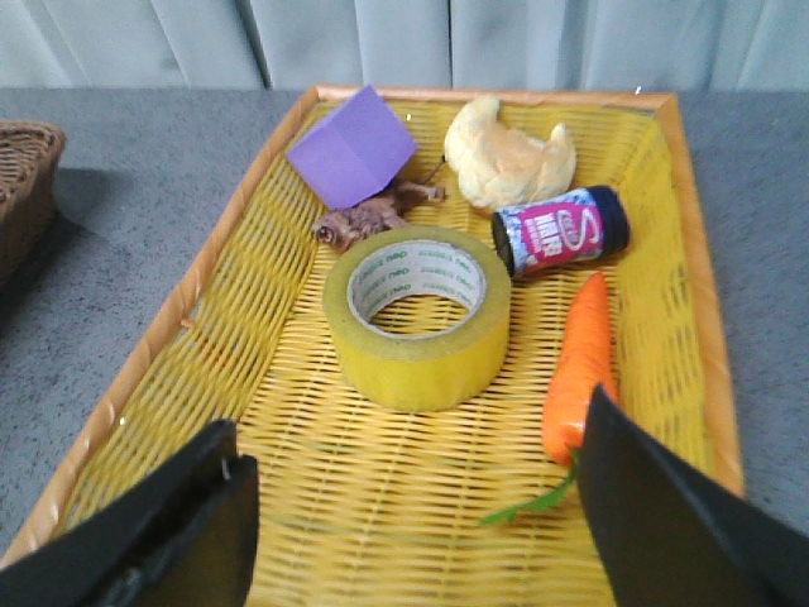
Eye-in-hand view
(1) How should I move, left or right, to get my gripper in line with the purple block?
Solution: left
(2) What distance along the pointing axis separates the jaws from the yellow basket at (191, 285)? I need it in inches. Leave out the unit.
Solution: 10.1
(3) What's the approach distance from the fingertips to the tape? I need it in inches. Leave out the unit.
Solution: 11.3
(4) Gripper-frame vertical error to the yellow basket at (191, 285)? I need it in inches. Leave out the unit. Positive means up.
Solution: -2.4
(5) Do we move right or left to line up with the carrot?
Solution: right
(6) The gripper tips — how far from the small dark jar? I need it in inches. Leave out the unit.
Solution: 12.0
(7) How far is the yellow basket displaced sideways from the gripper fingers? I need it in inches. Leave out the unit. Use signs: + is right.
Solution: -5.2
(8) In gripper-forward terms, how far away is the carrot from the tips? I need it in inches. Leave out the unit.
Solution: 8.0
